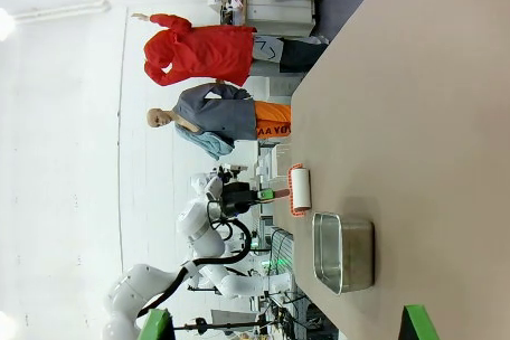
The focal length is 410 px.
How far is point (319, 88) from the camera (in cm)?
90.8
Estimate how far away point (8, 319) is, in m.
3.742
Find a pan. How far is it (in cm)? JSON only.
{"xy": [345, 253], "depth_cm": 58.5}
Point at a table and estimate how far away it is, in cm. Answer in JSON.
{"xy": [494, 102], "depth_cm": 32.0}
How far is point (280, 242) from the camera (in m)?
2.829
